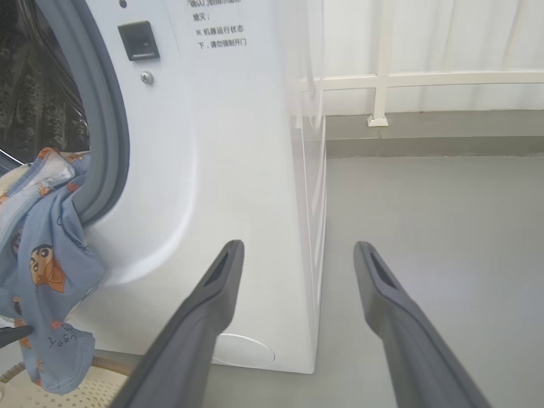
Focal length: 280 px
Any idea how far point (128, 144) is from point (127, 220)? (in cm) Roughly 9.3 centimeters in a straight line.
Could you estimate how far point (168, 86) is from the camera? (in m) About 0.196 meters.
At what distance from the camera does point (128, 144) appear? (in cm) I'd say 23.8 centimeters.
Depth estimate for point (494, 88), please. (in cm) I'd say 88.0 centimeters.
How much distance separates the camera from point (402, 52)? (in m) Looks like 0.819 meters.
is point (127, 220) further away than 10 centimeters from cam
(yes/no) Yes
